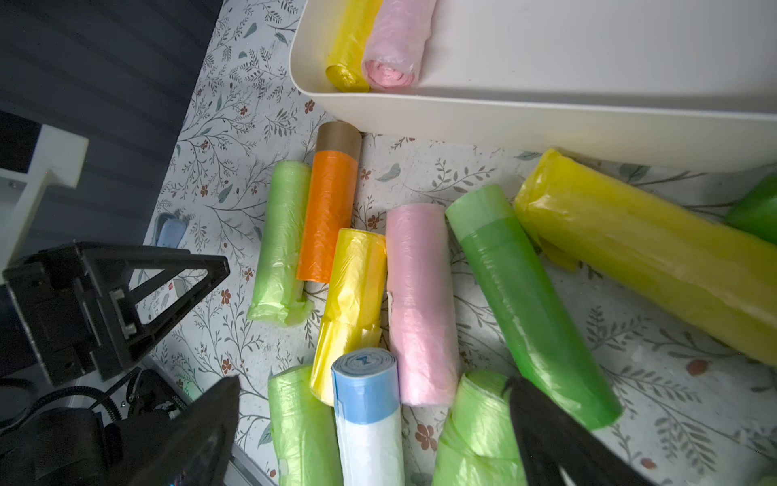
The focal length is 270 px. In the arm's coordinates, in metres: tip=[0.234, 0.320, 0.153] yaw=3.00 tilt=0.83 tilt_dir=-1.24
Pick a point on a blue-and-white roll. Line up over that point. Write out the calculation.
Blue-and-white roll: at (367, 403)
Where the gripper would land: (445, 357)
Offset right in the picture ≈ -0.045 m
Offset up in the picture ≈ -0.027 m
Picture right, in the arm's axes = (cos(yaw), sin(yaw)) = (cos(3.00), sin(3.00)) = (-0.990, 0.141)
Picture up, in the arm's axes = (-sin(yaw), cos(yaw)) = (-0.141, -0.990)
Move = offset right * picture right + offset up * picture up = -0.045 * (-0.990, 0.141) + (-0.027) * (-0.141, -0.990) = (0.048, 0.020) m
New position = tip + move = (0.234, 0.320) + (0.048, 0.020) = (0.282, 0.340) m
Length of the move = sqrt(0.048^2 + 0.020^2) = 0.052 m
Lined up to begin with (within 0.02 m)? 0.052 >= 0.02, so no
